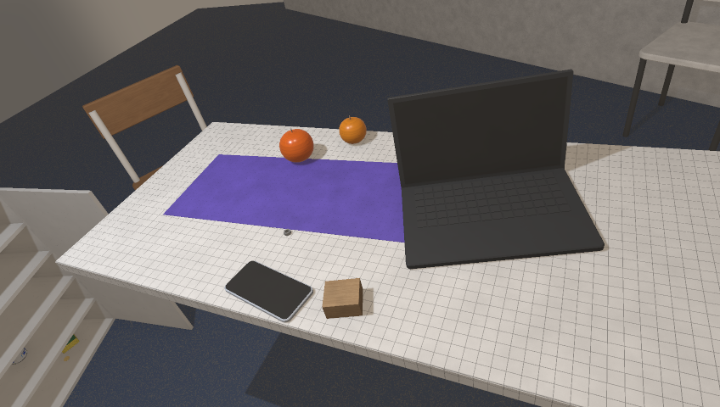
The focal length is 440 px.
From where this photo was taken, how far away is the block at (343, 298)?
682 millimetres
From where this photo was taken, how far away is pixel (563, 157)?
831 millimetres
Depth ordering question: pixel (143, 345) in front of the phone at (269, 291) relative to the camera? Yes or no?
no
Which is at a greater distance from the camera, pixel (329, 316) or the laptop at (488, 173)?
the laptop at (488, 173)
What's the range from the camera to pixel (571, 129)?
2460 millimetres
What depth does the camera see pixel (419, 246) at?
761 millimetres
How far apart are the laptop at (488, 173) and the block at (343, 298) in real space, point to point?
388 millimetres
